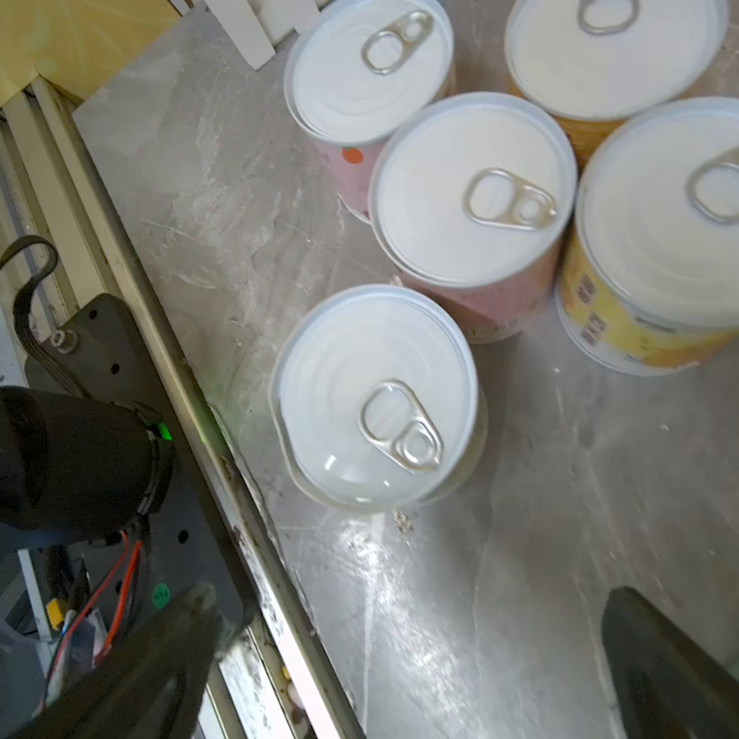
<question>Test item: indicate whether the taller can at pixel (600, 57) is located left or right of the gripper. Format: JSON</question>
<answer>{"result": "right"}</answer>
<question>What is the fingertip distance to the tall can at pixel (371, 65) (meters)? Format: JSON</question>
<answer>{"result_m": 0.190}</answer>
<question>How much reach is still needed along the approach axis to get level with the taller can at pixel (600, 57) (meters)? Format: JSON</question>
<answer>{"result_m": 0.124}</answer>
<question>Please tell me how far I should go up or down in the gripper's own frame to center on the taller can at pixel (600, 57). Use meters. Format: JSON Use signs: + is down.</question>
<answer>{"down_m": -0.116}</answer>
